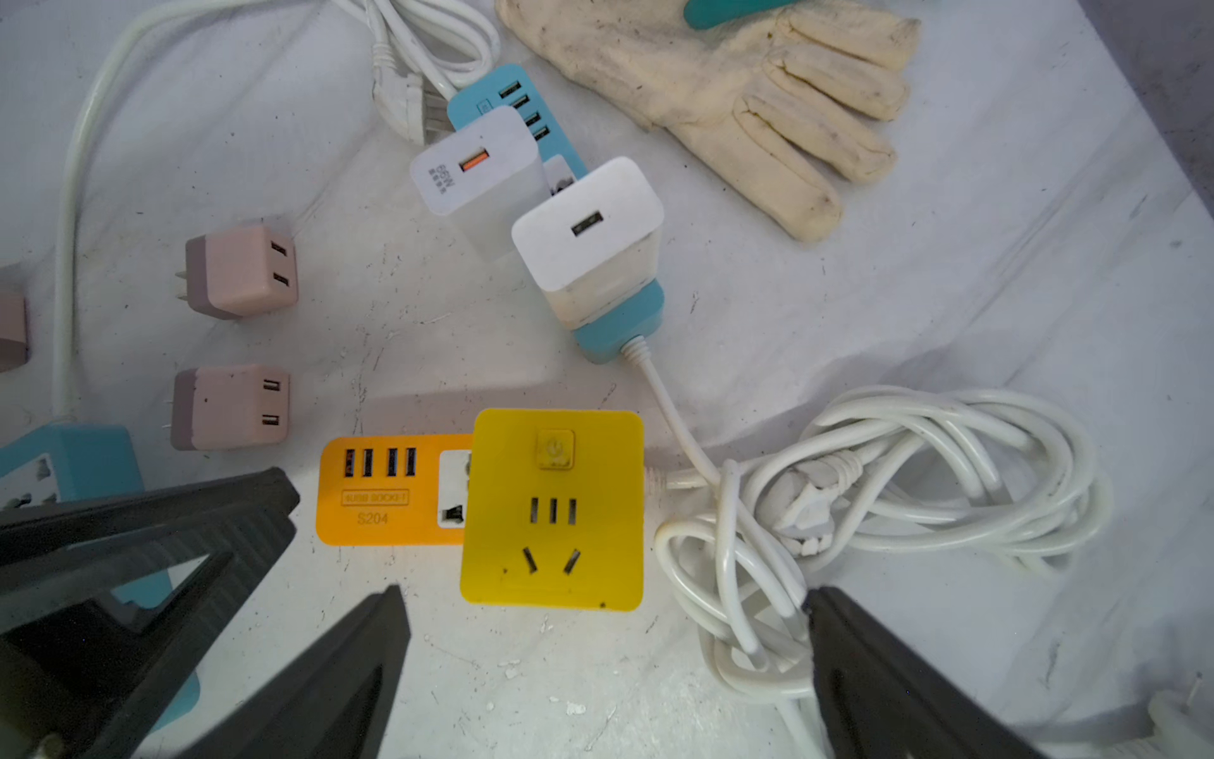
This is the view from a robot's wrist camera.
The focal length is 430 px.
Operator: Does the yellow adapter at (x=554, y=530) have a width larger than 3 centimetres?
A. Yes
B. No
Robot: A
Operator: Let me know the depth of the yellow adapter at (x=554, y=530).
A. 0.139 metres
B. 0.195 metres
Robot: A
